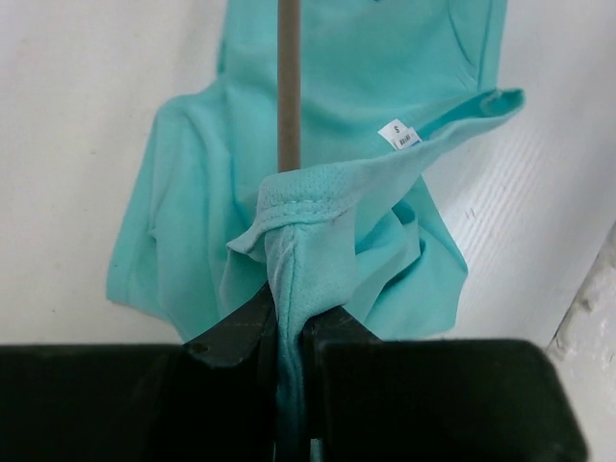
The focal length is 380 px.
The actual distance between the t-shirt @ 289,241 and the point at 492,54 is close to twenty-three centimetres.
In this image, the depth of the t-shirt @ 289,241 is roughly ten centimetres.
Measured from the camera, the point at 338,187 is ten centimetres away.
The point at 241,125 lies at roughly twenty-five centimetres from the camera.
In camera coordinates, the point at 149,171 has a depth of twenty-eight centimetres.
